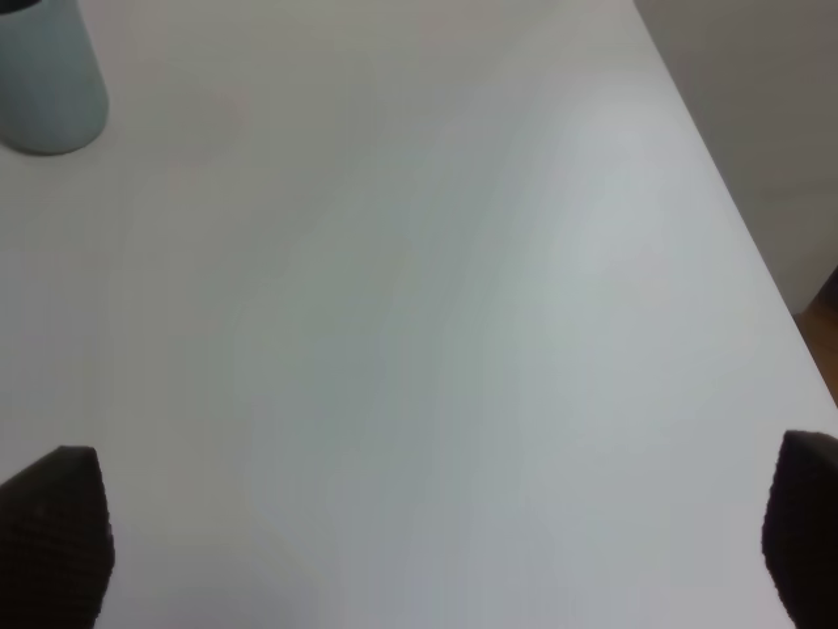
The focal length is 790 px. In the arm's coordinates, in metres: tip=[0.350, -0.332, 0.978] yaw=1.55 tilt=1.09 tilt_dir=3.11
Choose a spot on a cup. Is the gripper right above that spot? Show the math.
Cup: at (46, 79)
Spot straight below the gripper: below the image
Offset right in the image ≈ -0.185 m
Offset up in the image ≈ 0.290 m
Image right, in the arm's axes = (cos(yaw), sin(yaw)) = (cos(1.55), sin(1.55)) = (0.021, 1.000)
Image up, in the arm's axes = (-sin(yaw), cos(yaw)) = (-1.000, 0.021)
Move = offset right × image right + offset up × image up = -0.185 × (0.021, 1.000) + 0.290 × (-1.000, 0.021) = (-0.294, -0.179) m
Goal = tip + move = (0.350, -0.332) + (-0.294, -0.179) = (0.056, -0.511) m
Length of the move = √((-0.294)² + (-0.179)²) = 0.344 m
Lined up (within 0.02 m)? 0.344 ≥ 0.02, so no
